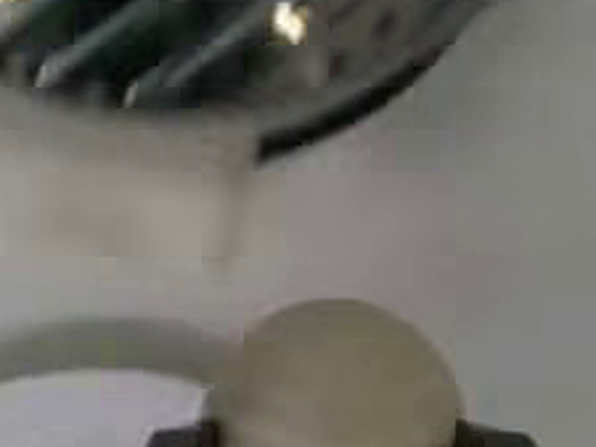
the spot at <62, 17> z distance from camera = 0.31 m
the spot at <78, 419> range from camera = 0.41 m
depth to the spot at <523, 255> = 0.49 m
